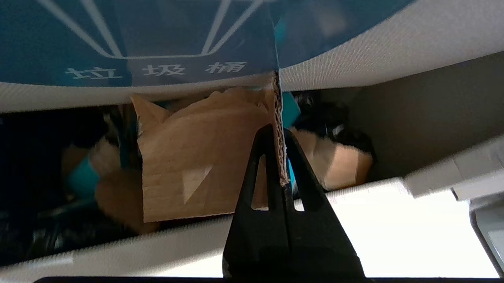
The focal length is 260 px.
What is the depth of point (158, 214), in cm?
13.7
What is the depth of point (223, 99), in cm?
14.1
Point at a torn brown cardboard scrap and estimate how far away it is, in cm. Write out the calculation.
Location: (195, 140)
Opposite edges: (203, 100), (213, 214)
Span in pixels = √((213 - 203)² + (214 - 100)²) = 114 px
Physical span ≈ 6.2 cm
Depth = focal length × physical span / span in pixels = 260 × 6.2 / 114 = 14.1 cm
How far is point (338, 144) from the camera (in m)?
0.198
